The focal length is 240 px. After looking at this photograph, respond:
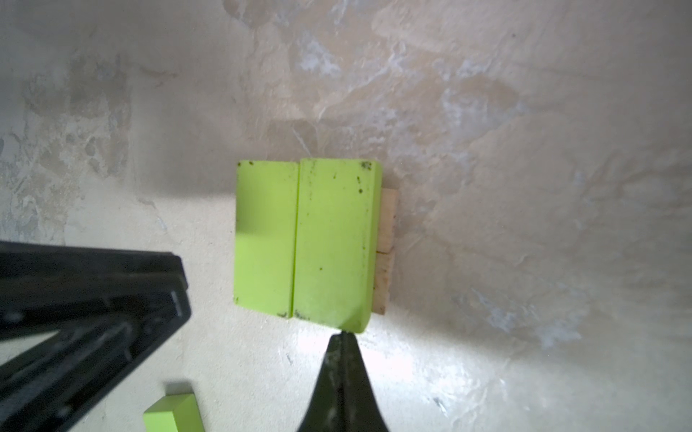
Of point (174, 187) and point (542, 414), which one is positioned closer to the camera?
point (542, 414)

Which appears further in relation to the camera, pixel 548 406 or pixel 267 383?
pixel 267 383

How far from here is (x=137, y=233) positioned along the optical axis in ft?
0.564

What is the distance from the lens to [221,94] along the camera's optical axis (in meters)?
0.141

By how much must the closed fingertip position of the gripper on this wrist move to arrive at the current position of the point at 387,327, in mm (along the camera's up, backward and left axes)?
(-1, -22, -23)

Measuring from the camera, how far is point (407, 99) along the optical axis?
0.107 meters

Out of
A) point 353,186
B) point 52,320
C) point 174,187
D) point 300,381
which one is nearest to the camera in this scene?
point 52,320

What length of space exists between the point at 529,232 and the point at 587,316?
0.035 m

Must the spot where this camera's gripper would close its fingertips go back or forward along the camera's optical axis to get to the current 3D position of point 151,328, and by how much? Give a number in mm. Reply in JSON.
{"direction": "back", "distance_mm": 25}

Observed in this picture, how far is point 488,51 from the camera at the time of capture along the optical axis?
96 millimetres

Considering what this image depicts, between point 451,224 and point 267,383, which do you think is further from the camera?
point 267,383

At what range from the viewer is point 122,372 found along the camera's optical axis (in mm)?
64

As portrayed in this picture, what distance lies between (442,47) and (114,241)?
9.50 inches

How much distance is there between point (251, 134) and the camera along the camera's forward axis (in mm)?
135

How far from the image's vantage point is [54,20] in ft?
0.622

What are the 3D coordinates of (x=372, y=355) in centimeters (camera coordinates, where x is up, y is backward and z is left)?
(-6.6, -12.0, -1.5)

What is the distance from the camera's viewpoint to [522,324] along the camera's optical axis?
98mm

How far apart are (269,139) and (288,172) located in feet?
0.150

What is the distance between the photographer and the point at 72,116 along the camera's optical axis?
0.189 metres

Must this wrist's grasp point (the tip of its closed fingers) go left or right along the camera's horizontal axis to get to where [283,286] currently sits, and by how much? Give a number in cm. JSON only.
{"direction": "left", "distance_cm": 2.3}

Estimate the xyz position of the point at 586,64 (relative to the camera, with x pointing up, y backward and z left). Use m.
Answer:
(0.050, -0.087, -0.087)

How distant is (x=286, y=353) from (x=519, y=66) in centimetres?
16.7

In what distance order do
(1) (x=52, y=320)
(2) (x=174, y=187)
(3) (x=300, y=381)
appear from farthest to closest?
(2) (x=174, y=187) > (3) (x=300, y=381) > (1) (x=52, y=320)

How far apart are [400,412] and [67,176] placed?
11.31 inches

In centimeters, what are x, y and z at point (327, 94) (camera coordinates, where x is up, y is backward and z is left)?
(5.4, -11.9, 0.7)

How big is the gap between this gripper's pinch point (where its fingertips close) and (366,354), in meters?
0.033

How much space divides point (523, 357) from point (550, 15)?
0.123 meters
